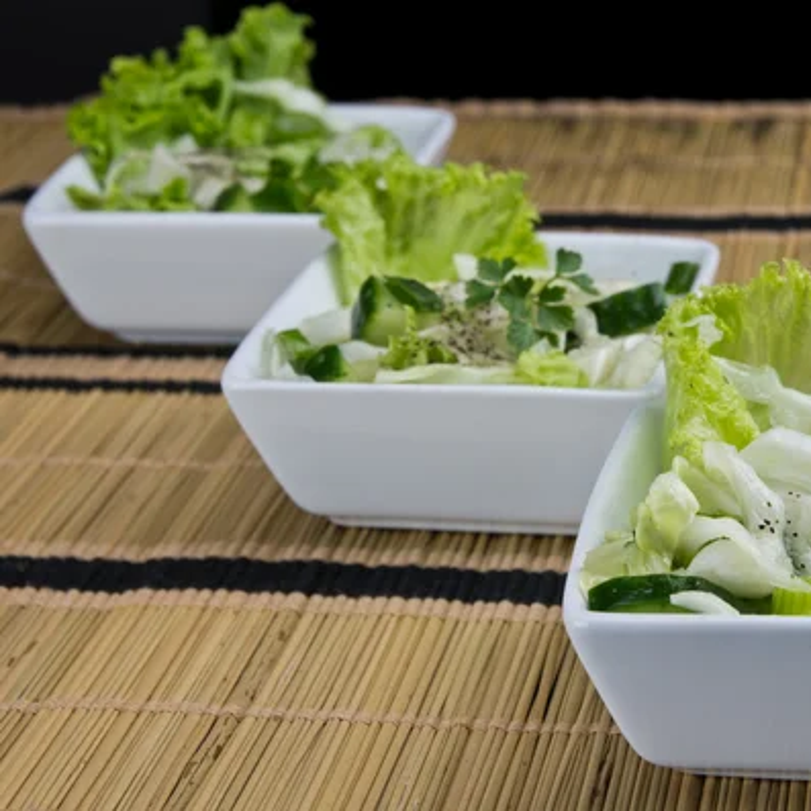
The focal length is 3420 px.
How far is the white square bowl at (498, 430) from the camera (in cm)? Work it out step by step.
Edges: (223, 370), (662, 386)
Physical span ≈ 10.4 cm
Apparent span = sqrt((662 - 223)^2 + (386 - 370)^2) = 439 px
Depth = focal length * physical span / apparent span = 3420 * 10.4 / 439 = 81.0 cm
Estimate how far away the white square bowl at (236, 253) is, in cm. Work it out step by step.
Edges: (21, 224), (452, 137)
Physical span ≈ 12.1 cm
Apparent span = sqrt((452 - 21)^2 + (224 - 137)^2) = 440 px
Depth = focal length * physical span / apparent span = 3420 * 12.1 / 440 = 94.0 cm
